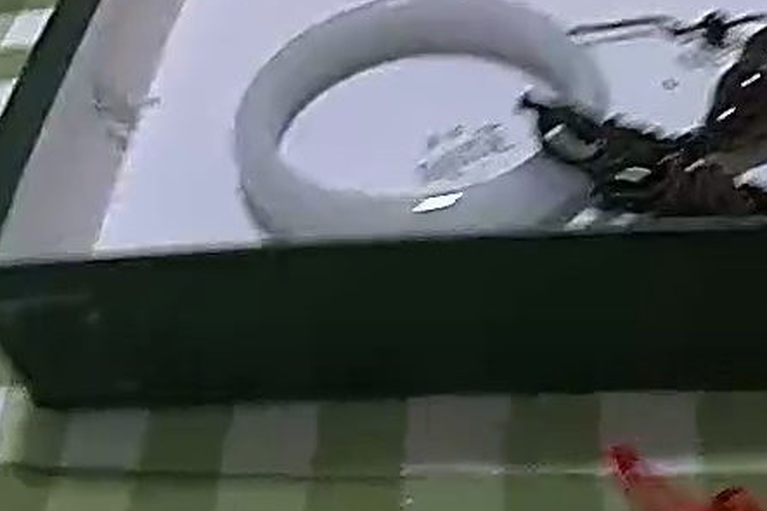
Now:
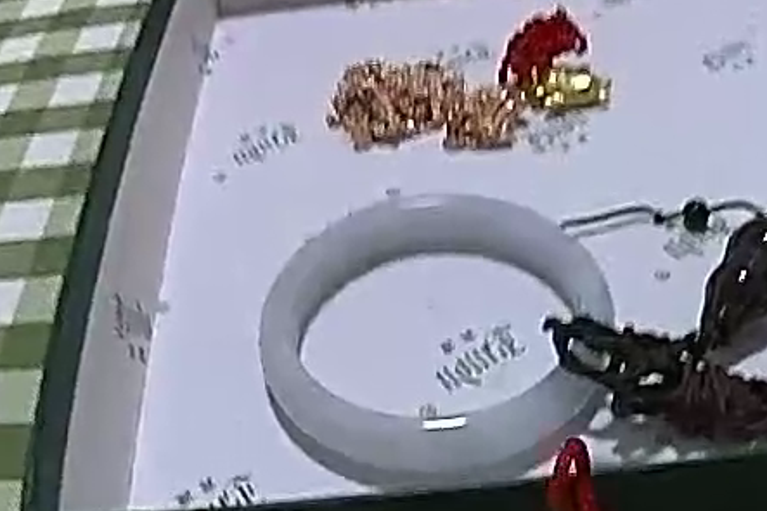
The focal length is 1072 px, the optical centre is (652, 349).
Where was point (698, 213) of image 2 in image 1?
[716, 27]
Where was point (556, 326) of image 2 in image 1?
[536, 109]
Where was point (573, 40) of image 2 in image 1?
out of view
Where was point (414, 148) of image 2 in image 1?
out of view
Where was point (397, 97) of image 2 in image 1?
out of view
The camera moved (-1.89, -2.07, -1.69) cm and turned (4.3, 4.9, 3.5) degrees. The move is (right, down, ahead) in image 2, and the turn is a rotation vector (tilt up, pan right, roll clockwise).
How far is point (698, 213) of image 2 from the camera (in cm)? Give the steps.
In image 1: (716, 27)
Lens distortion: too large to triangulate
Depth ~ 23.7 cm
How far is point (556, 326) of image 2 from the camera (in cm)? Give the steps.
In image 1: (536, 109)
Lens distortion: small
With the camera's turn undone = (536, 109) rotated by (-4.3, -4.9, -3.5) degrees = (432, 200)
Shift in y = 200 - 326 = -126 px
Pixels from centre = 200 - 349 = -149 px
Depth = (focal length * move down - pixels from centre * move ahead) / shift = (1072 * (-2.07) - (-149) * (-1.69)) / (-126) = (-2219.04 - 251.81) / (-126) = -2470.85 / (-126) = 19.6 cm
